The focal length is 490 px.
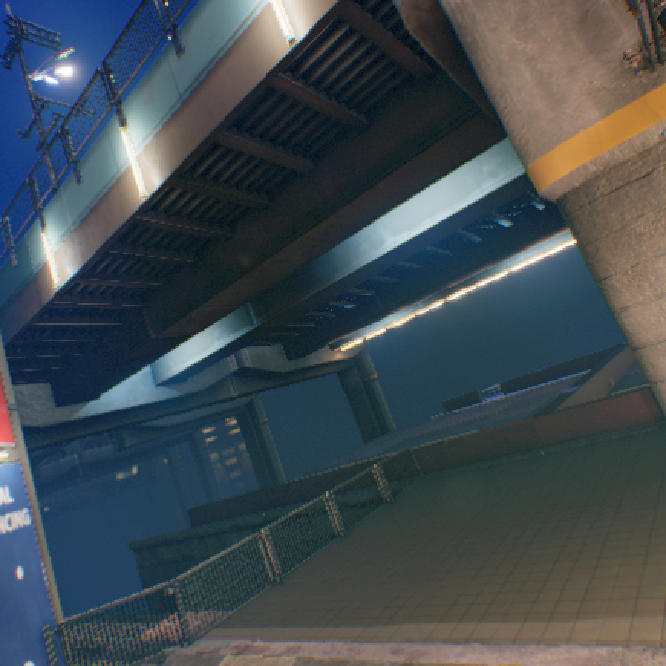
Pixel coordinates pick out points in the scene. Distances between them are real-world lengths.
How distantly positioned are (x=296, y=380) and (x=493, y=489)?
85.3ft

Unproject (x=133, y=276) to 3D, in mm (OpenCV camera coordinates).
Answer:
(-6548, -1883, 15415)

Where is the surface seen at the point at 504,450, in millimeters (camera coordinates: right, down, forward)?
(5140, 3541, 15665)

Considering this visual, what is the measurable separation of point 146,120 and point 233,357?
21.9 metres

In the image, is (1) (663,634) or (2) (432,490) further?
(2) (432,490)

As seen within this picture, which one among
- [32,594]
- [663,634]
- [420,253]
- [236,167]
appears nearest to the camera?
[663,634]

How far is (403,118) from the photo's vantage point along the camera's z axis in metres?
11.0

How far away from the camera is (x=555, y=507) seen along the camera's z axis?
983 centimetres

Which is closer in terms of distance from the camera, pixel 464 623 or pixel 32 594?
pixel 464 623

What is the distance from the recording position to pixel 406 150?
11.0 m

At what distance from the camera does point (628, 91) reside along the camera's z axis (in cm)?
512

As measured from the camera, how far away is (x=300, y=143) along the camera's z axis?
11722mm

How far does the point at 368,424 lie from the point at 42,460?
28.6 meters

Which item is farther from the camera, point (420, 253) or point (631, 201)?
point (420, 253)

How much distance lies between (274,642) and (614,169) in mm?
8001

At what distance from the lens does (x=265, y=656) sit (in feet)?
24.6

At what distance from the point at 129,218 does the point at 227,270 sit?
12.0 feet

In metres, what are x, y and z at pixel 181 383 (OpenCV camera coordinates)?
(-8.87, 2.85, 27.83)

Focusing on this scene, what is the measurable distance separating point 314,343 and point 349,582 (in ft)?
81.6

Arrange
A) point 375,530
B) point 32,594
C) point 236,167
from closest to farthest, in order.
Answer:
1. point 32,594
2. point 236,167
3. point 375,530

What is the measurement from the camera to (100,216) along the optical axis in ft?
40.6

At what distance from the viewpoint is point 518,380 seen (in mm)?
36961

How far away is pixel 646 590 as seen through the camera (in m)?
6.07
